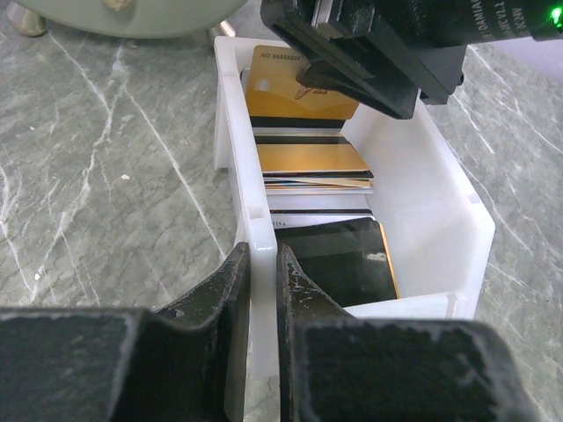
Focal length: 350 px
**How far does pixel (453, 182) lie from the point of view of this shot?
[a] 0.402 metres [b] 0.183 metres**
b

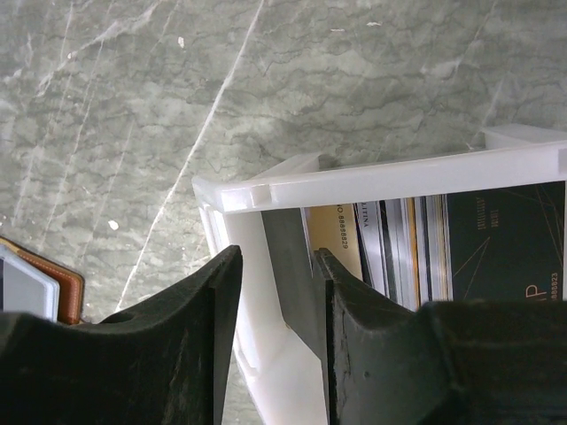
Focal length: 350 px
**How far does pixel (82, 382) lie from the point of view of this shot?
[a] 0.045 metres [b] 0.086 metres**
a

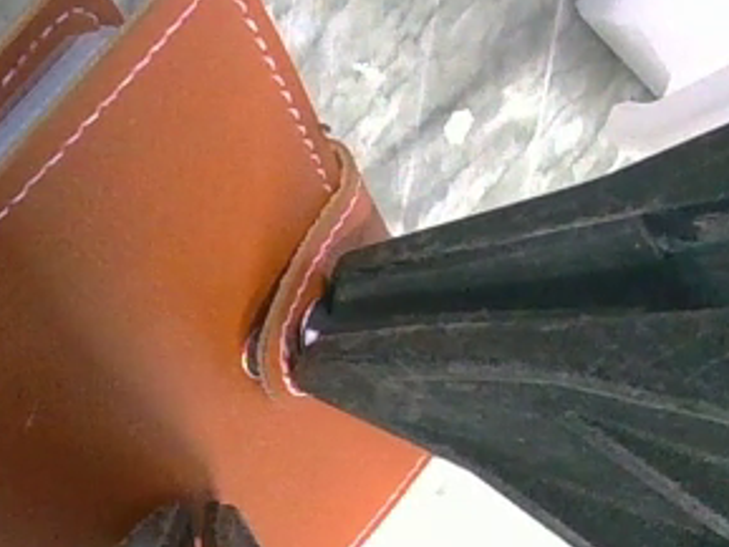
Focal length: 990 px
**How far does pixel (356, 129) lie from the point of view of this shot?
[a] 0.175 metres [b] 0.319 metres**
a

